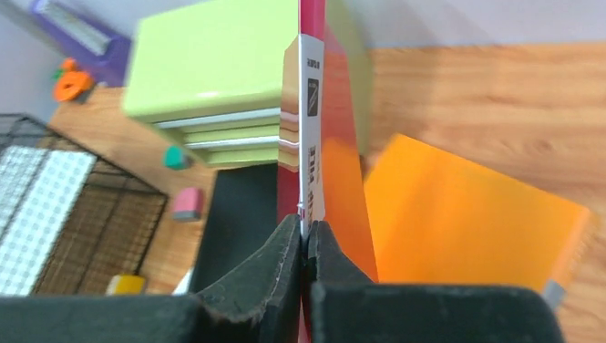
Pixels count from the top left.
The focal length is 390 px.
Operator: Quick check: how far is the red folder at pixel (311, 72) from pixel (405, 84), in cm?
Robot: 47.9
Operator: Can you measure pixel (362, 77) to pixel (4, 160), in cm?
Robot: 56.9
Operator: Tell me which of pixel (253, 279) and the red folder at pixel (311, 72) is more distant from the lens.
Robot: red folder at pixel (311, 72)
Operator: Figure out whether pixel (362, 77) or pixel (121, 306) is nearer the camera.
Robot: pixel (121, 306)
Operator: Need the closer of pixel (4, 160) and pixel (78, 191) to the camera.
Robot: pixel (78, 191)
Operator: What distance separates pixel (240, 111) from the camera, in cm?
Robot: 47.6
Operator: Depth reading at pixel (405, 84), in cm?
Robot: 56.4
